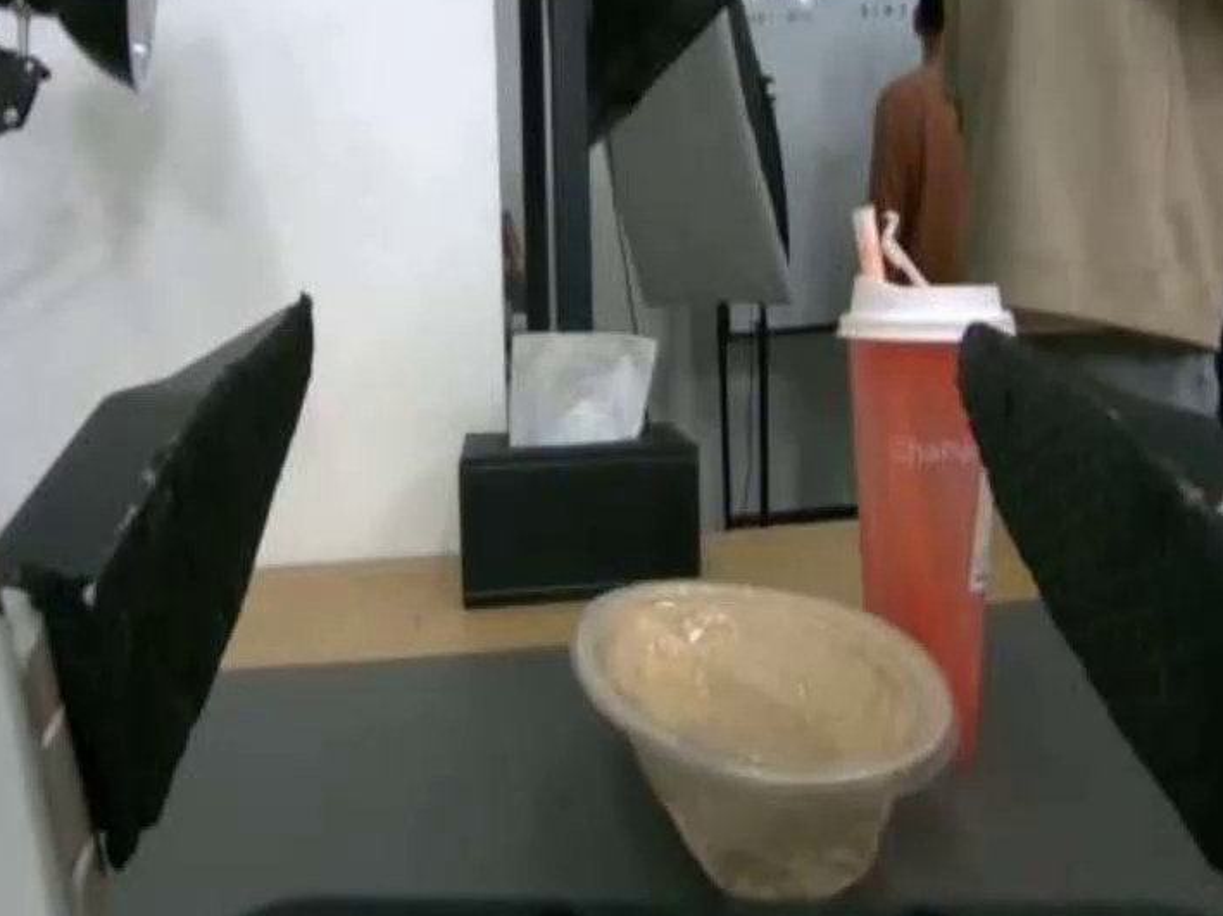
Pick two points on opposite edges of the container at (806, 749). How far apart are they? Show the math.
Real span ≈ 16.2 cm
Edges: (696, 582), (877, 855)
Apparent span = √((877 - 696)² + (855 - 582)²) = 328 px
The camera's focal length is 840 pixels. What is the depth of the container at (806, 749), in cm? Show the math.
Depth = focal length × real span / apparent span = 840 × 16.2 / 328 = 41.5 cm
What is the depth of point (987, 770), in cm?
43.5
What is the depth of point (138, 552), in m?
0.088
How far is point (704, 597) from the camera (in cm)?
47.8
